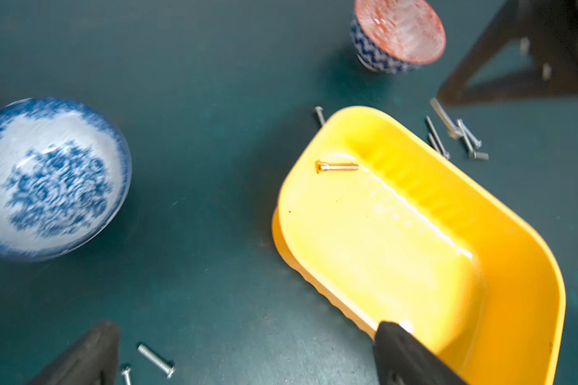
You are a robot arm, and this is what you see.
Q1. In this wrist-cam shot, is the thin screw at pixel column 157, row 360 on the left or the right side of the fingers? Tell me briefly.
A1. Left, as far as I can tell.

Q2. to point at the blue flowered bowl at pixel column 395, row 28 how must the gripper move in left right and up down
Tell me briefly.
A2. 19.4 cm right and 8.6 cm up.

Q3. Up or down in my own frame, to aim at the thin screw at pixel column 157, row 360? Tell me briefly.
A3. It's down.

